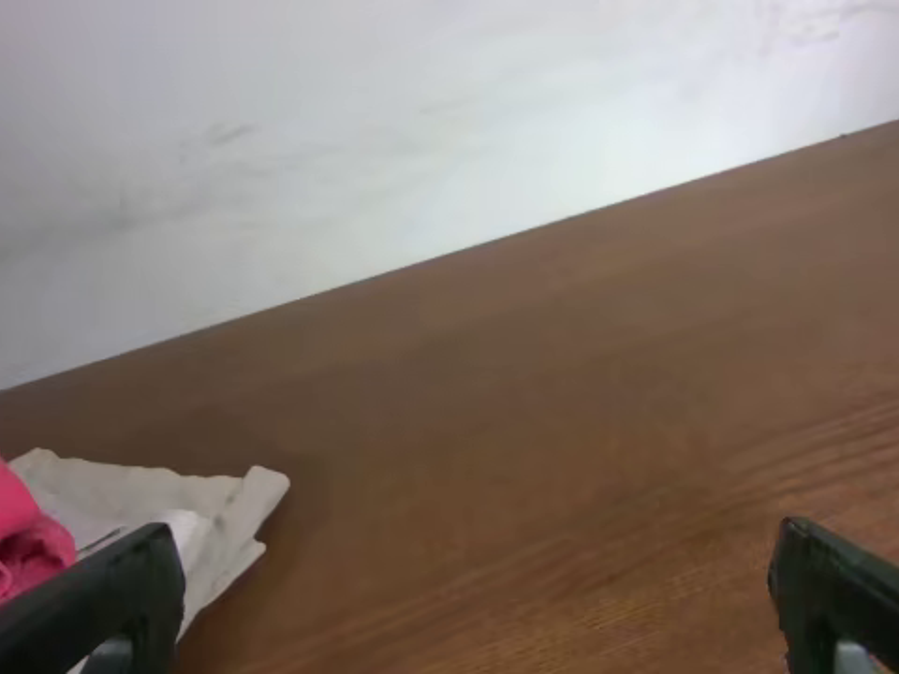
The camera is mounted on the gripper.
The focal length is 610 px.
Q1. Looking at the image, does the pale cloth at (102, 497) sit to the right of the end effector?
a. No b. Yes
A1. a.

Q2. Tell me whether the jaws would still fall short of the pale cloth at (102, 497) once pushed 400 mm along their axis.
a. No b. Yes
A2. a.

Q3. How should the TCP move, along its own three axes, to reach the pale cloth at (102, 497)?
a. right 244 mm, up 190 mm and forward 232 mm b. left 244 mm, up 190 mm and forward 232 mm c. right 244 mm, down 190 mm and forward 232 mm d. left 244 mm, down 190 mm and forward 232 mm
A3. d.

